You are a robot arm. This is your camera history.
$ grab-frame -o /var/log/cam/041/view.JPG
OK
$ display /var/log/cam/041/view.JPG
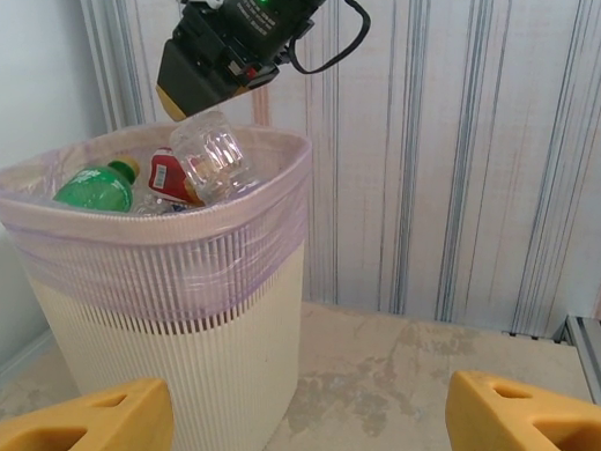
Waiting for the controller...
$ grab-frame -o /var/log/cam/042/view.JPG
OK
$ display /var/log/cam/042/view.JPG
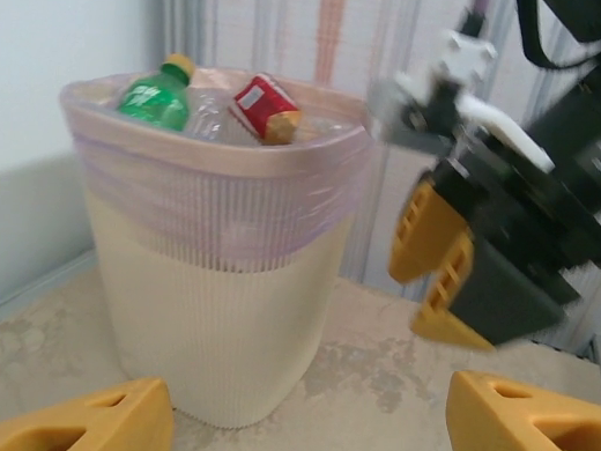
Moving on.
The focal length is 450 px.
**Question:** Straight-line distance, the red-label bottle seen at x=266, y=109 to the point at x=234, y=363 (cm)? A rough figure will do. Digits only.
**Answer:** 26

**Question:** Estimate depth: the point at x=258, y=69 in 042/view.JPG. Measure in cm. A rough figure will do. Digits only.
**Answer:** 72

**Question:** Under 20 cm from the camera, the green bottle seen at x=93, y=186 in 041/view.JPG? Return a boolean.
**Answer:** False

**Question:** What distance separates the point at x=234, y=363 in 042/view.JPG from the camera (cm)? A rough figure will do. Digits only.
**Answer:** 40

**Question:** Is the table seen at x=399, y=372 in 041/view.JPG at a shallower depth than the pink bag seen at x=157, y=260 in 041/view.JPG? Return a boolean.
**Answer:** False

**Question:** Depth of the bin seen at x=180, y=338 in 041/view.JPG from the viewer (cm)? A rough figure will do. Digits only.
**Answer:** 34

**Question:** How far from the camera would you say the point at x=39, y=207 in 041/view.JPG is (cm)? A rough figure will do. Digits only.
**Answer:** 31

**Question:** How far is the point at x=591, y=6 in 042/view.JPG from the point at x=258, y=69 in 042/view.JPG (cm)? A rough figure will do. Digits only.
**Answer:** 59

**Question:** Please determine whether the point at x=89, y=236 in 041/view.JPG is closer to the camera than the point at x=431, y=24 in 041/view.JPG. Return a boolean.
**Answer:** True

